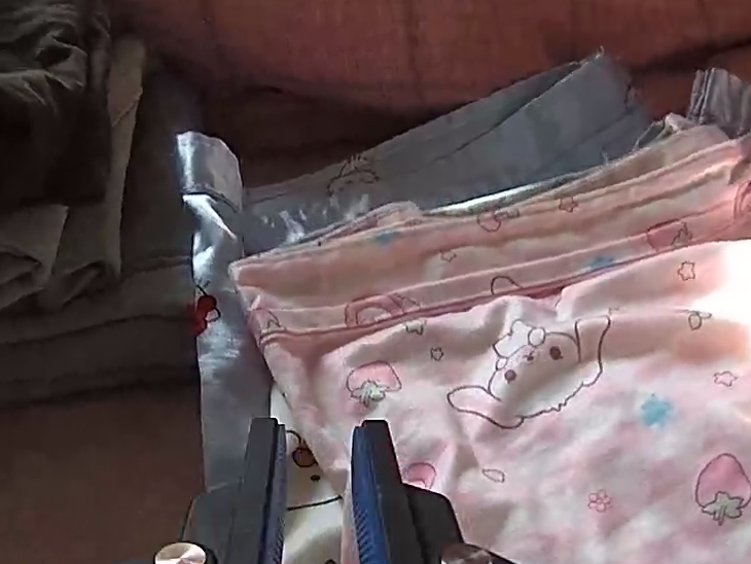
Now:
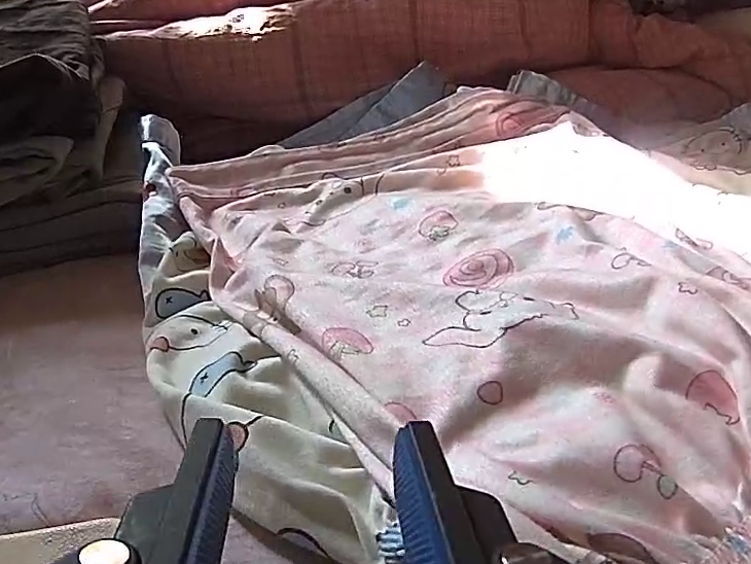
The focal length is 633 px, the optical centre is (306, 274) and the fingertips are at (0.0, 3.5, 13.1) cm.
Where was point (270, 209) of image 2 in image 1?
[418, 363]
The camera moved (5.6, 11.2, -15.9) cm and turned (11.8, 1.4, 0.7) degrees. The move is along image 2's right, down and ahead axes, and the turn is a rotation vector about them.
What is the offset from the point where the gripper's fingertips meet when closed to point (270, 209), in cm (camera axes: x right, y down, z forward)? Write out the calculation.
In image 1: (418, 363)
Lens distortion: small
Corrected for the turn = (418, 363) rotated by (-11.8, -1.4, -0.7) degrees = (409, 500)
Disparity in y = 500 − 209 = 291 px
Pixels from centre = 500 − 274 = 226 px
Depth = (focal length × move down − pixels from centre × move ahead) ÷ disparity = (633 × 11.2 − 226 × (-15.9)) ÷ 291 = (7089.6 − (-3593.4)) ÷ 291 = 10683 ÷ 291 = 36.7 cm
Right of the camera = (x − centre x) × depth ÷ focal length = (270 − 306) × 36.7 ÷ 633 = -2.1 cm
Down from the camera = (y − centre y) × depth ÷ focal length = (209 − 274) × 36.7 ÷ 633 = -3.8 cm
From the fingertips = (right, down, depth) − fingertips = (-2.1, -3.8, 36.7) − (0.0, 3.5, 13.1) = (-2.1, -7.3, 23.6) cm
Between the fingers? no
